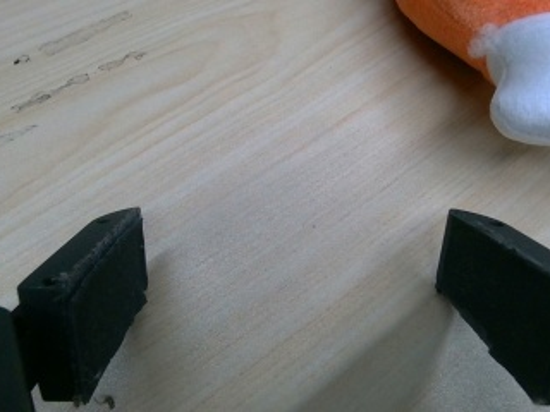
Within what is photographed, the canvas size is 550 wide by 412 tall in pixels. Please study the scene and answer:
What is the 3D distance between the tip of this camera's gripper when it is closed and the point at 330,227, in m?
0.012

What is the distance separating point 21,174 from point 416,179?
0.130 metres

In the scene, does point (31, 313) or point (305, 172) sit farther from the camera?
point (305, 172)

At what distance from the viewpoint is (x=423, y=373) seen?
97 mm

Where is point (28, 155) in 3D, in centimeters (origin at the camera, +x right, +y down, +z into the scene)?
(-8.4, -1.7, 12.3)

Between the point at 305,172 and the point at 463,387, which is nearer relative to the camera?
the point at 463,387

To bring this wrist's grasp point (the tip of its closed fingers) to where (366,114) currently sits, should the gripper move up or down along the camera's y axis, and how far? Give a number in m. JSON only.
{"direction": "up", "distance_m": 0.041}

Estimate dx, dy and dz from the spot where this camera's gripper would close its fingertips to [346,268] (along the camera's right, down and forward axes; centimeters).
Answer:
(1.6, 1.1, -0.5)

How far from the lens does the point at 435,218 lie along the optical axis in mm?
118

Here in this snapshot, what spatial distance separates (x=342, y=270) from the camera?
10.9 cm

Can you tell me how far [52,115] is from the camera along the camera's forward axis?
0.131 metres

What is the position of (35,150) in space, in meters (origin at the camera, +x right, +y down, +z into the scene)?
(-0.082, -0.019, 0.124)

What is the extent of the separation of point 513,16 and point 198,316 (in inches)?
4.82

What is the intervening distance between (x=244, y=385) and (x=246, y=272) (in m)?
0.030

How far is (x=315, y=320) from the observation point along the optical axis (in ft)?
0.333

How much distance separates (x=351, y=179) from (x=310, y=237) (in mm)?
25

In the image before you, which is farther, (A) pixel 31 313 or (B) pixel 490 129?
(B) pixel 490 129

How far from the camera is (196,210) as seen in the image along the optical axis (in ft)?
0.380

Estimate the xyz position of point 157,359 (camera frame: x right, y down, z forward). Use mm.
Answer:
(-31, 40, 95)

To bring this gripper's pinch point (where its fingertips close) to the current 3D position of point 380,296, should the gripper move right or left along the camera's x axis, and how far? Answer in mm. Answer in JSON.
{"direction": "right", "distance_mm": 25}

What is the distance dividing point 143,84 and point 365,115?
0.274 feet

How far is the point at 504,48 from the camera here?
10.8 cm

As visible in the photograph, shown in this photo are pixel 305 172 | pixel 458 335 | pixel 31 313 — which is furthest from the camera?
pixel 305 172

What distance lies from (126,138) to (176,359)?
76mm

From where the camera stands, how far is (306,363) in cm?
9.6

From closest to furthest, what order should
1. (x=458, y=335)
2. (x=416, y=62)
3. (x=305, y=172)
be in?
(x=458, y=335)
(x=305, y=172)
(x=416, y=62)

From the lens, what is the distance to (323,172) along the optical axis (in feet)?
0.407
